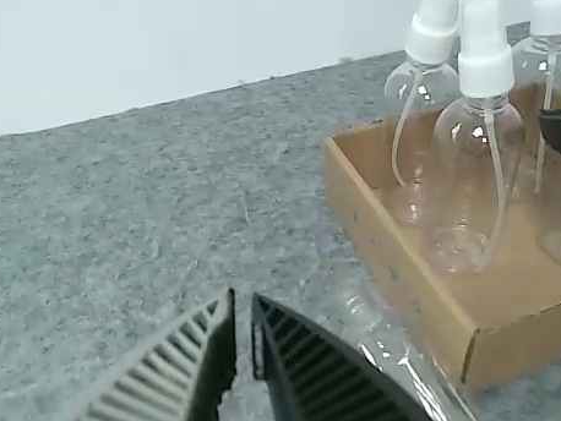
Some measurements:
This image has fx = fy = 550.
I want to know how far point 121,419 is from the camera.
around 8.7 centimeters
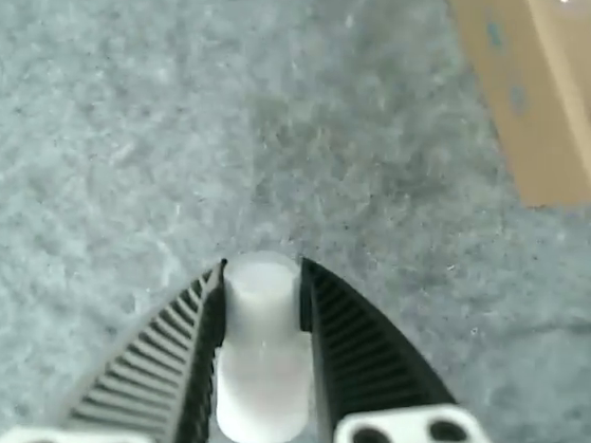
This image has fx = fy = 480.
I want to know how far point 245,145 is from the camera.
around 19.2 centimeters
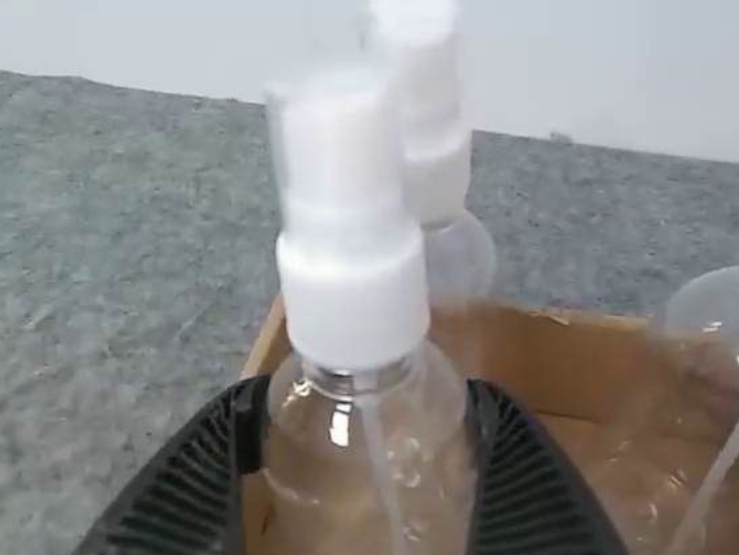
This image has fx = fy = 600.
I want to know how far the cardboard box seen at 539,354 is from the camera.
around 27.5 centimeters
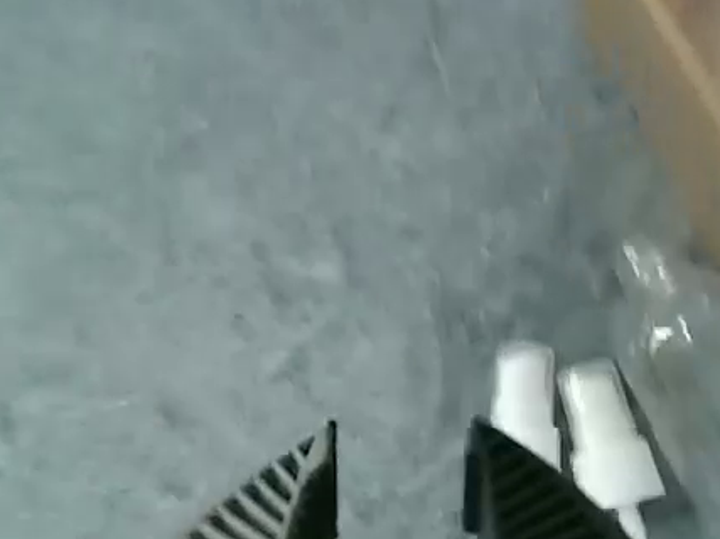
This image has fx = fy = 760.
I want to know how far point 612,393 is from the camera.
around 22.4 centimeters
